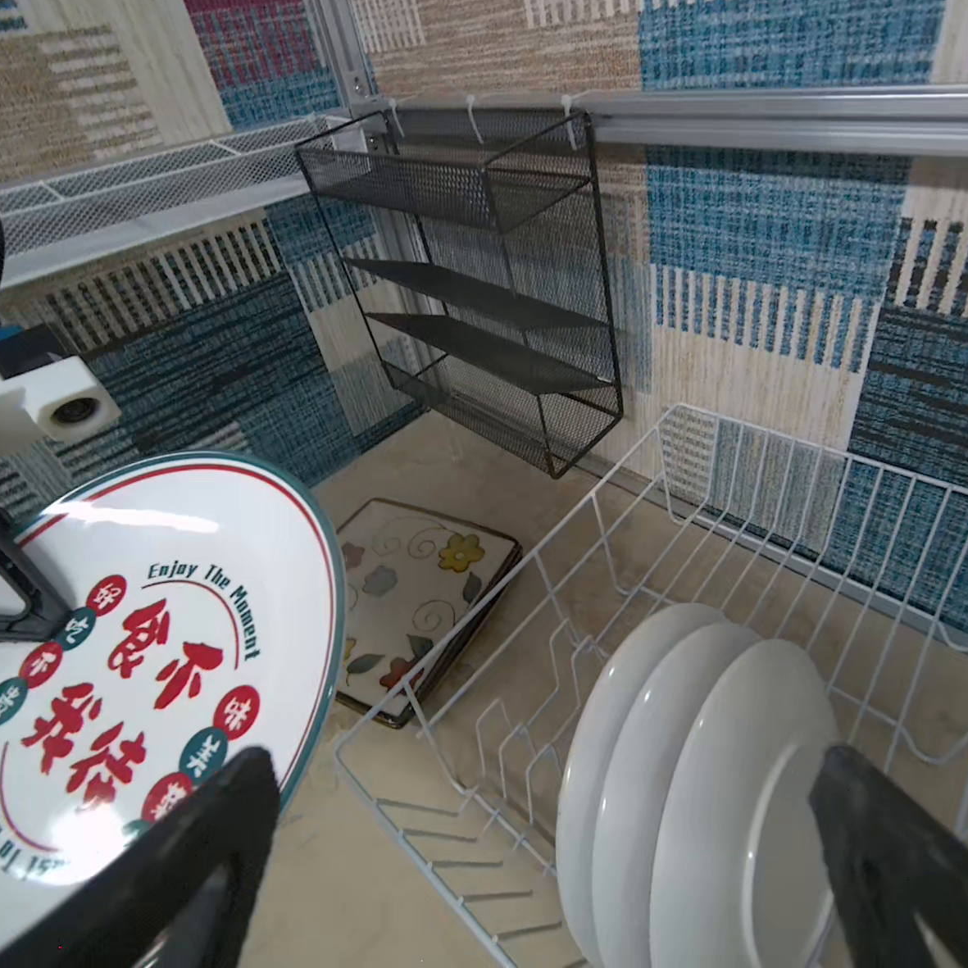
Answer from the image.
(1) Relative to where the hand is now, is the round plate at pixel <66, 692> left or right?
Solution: Left.
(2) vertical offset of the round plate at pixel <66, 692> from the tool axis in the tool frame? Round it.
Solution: 9 centimetres down.
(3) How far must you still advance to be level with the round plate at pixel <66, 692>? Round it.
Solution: About 10 centimetres.
